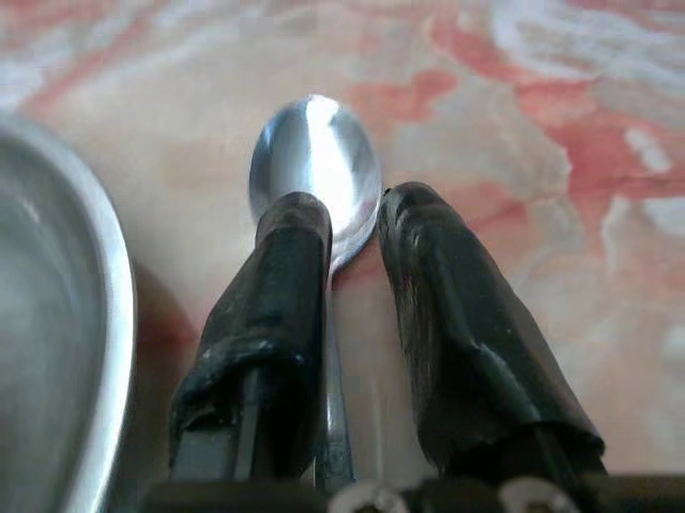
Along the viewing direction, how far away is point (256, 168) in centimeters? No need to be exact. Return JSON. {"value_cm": 14}
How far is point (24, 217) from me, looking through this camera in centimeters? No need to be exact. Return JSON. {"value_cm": 12}
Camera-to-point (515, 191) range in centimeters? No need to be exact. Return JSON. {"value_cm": 14}
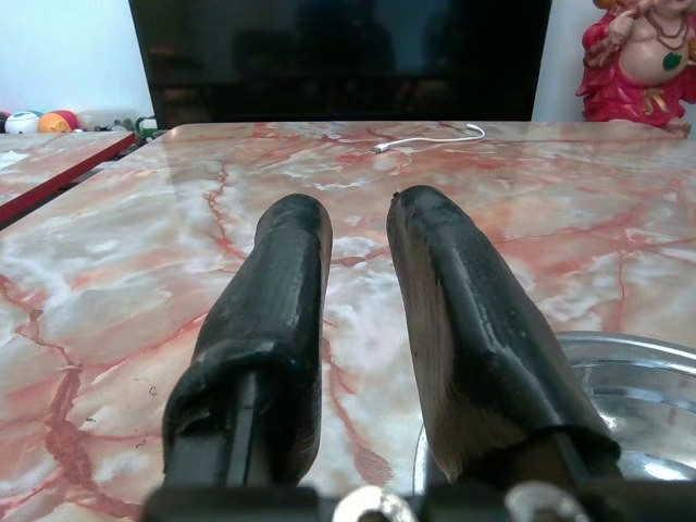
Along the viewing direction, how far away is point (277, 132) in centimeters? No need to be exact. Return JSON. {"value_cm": 83}
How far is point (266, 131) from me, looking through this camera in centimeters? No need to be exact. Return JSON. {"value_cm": 84}
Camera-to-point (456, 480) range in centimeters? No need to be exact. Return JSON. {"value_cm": 8}
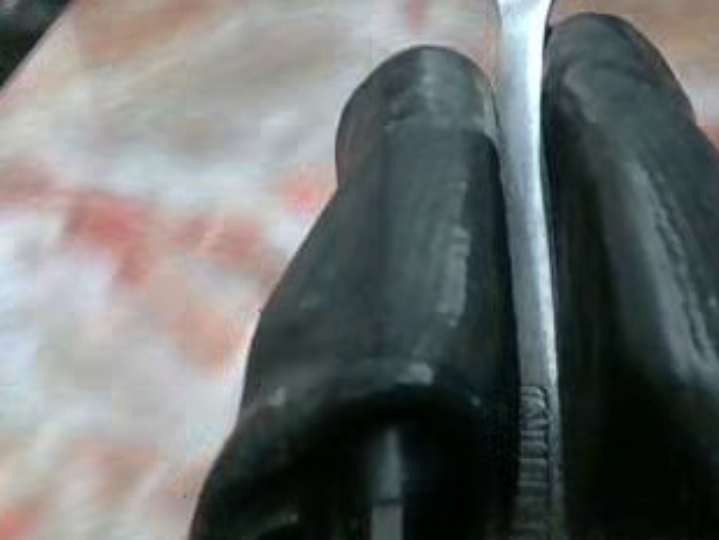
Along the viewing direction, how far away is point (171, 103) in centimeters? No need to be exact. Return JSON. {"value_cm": 48}
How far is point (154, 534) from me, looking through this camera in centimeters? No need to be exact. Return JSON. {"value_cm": 25}
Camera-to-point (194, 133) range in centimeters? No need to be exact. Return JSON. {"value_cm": 45}
